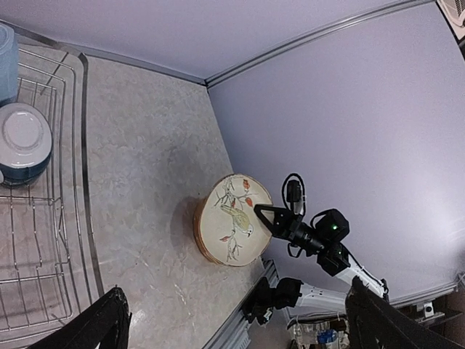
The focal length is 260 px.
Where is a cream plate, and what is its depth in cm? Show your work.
Location: (235, 238)
Edge pixels: (233, 265), (235, 174)
Size in pixels = √((235 − 233)² + (265 − 174)²) = 91 px
True size ≈ 19.7 cm
Depth = focal length × true size ÷ size in pixels = 260 × 19.7 ÷ 91 = 56.3 cm
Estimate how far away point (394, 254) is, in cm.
74.8
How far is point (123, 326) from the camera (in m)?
0.09
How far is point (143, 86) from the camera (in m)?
0.60
